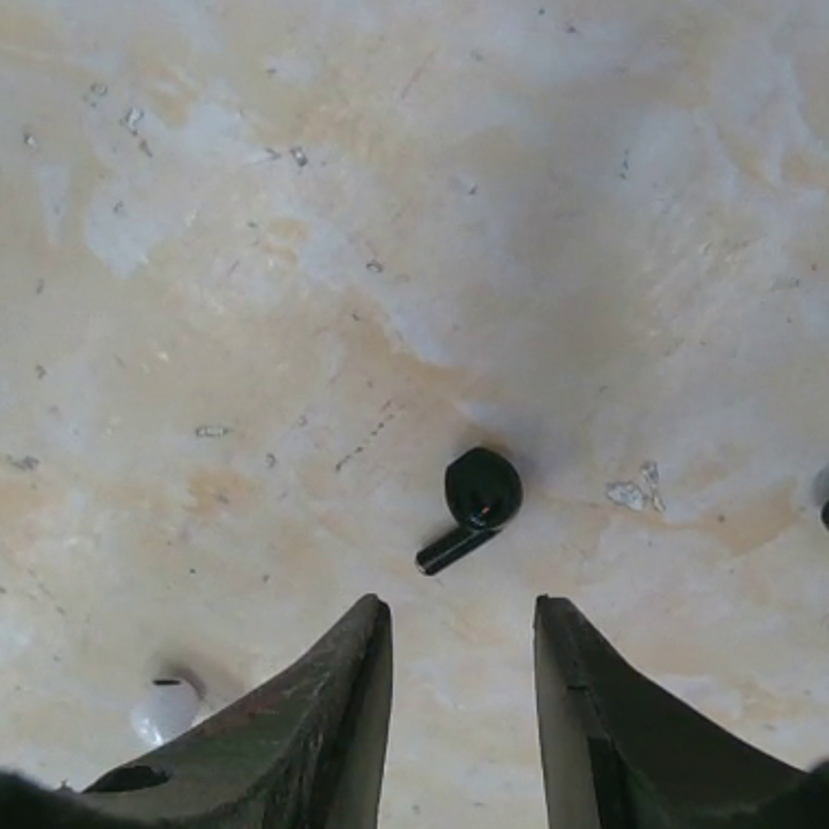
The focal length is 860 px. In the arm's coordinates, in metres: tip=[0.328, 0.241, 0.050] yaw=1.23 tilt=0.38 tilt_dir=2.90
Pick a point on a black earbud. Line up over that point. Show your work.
Black earbud: at (478, 502)
Spot straight below the gripper: (474, 529)
Offset right in the image ~ 0.001 m
Offset up in the image ~ 0.006 m
Image right, in the arm's axes = (cos(yaw), sin(yaw)) = (cos(1.23), sin(1.23)) = (0.334, 0.942)
Image up, in the arm's axes = (-sin(yaw), cos(yaw)) = (-0.942, 0.334)
Move = offset right * image right + offset up * image up = 0.001 * (0.334, 0.942) + 0.006 * (-0.942, 0.334) = (-0.005, 0.003) m
Goal = tip + move = (0.328, 0.241) + (-0.005, 0.003) = (0.323, 0.244) m
Distance to move = sqrt((-0.005)**2 + 0.003**2) = 0.006 m
Already lined up (within 0.02 m)? 0.006 < 0.02, so yes
